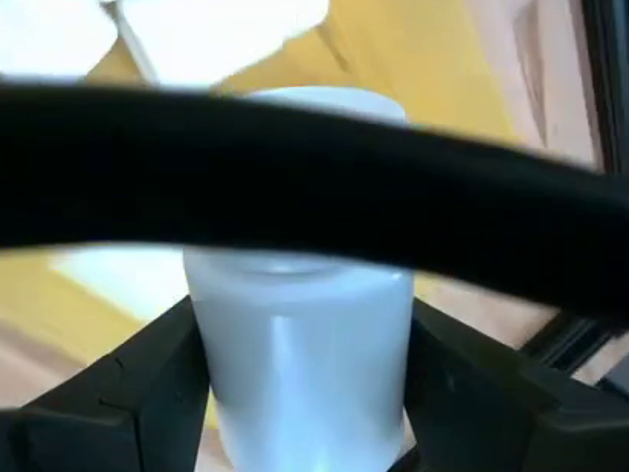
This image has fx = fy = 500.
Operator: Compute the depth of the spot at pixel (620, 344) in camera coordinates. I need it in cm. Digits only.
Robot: 58.8
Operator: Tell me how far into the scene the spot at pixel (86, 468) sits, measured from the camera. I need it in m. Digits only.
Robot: 0.045
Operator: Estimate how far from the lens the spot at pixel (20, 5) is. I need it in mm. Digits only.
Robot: 134
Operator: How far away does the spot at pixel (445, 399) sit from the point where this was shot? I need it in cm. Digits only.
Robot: 8.3
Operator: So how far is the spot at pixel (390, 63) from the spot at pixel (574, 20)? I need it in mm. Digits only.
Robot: 138
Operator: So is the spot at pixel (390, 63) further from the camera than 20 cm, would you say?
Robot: Yes.
